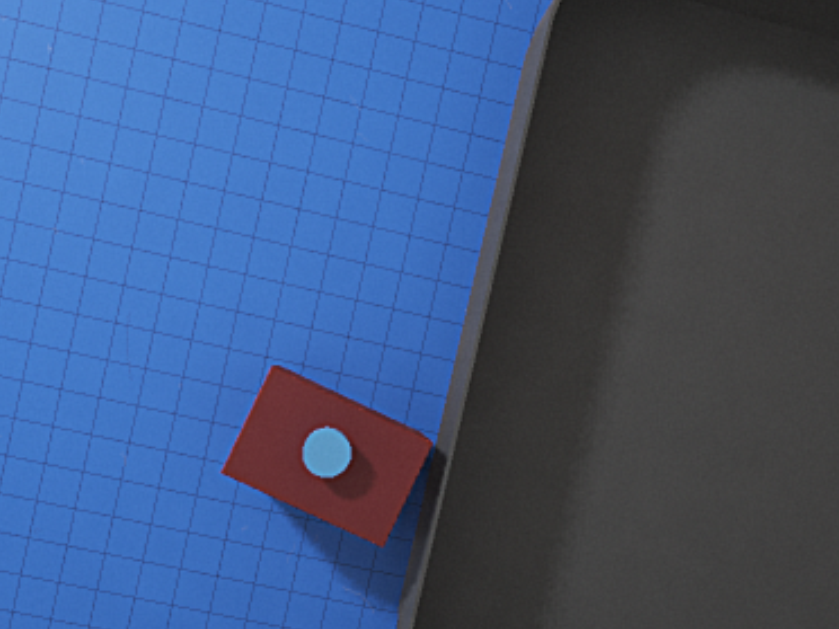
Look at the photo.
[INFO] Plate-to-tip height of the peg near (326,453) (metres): 0.006 meters
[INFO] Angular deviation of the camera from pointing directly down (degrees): 7 degrees
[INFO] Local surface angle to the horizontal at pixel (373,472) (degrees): 0 degrees
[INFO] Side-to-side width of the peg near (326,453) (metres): 0.017 meters
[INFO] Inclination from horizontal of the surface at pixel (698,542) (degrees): 0 degrees
